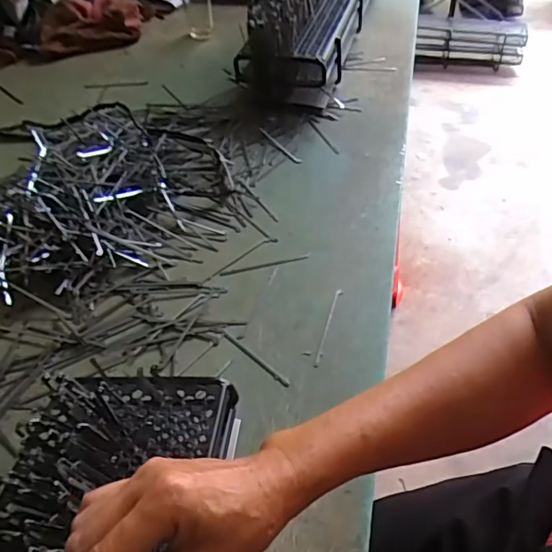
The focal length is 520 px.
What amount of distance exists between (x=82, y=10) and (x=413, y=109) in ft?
4.432

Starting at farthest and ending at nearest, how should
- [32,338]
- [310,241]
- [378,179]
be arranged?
[378,179] → [310,241] → [32,338]

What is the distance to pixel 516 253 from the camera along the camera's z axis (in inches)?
57.90

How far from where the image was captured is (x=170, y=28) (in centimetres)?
114.4

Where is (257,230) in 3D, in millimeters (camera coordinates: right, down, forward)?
(-22, -58, 693)

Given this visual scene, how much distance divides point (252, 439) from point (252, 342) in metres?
0.115

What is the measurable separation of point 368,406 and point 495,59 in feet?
8.106

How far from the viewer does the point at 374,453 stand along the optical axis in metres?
0.307

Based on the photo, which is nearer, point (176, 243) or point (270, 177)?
point (176, 243)

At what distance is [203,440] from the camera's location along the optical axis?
1.264 feet

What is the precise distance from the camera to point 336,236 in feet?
2.211

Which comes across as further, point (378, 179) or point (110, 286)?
point (378, 179)

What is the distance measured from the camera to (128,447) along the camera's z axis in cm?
39.8

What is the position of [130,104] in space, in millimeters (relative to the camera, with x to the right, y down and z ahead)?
(-244, -290, 948)

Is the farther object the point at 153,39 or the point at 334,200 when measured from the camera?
the point at 153,39

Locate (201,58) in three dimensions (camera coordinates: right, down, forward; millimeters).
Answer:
(-139, -420, 1066)

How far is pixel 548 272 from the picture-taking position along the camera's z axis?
56.01 inches

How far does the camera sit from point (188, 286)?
62.6 cm

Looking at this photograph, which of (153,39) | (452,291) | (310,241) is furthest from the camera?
(452,291)

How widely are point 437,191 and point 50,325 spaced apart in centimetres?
143.0

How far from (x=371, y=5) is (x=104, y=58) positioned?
58.8 cm

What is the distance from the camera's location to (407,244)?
1.562 metres

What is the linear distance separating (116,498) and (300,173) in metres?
0.594
